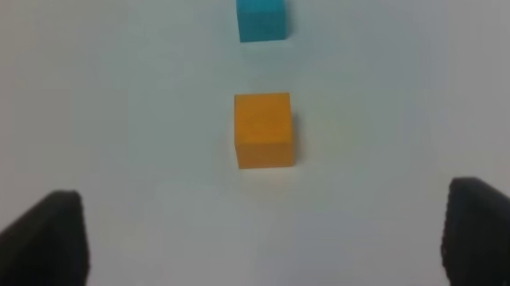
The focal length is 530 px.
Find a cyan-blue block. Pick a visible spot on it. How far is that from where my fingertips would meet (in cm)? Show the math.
Where the fingertips would meet: pixel (259, 214), depth: about 12.0 cm
Cyan-blue block: pixel (261, 7), depth: about 43.3 cm
Ahead = object depth - fingertip depth = 43.3 - 12.0 = 31.3 cm
Right of the fingertips: about 1.4 cm
Down from the fingertips: about -8.9 cm
Straight-line distance = sqrt(ahead^2 + right^2 + down^2) = sqrt(31.3^2 + 1.4^2 + (-8.9)^2) = 32.6 cm
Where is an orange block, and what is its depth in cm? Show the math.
Location: (264, 130)
Opposite edges: (262, 93), (265, 167)
Size in pixels = sqrt((265 - 262)^2 + (167 - 93)^2) = 74 px
Physical size: about 5.3 cm
Depth = focal length * physical size / size in pixels = 530 * 5.3 / 74 = 38.0 cm
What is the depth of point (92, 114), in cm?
42.3
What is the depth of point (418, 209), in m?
0.358
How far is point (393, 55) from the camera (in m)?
0.442
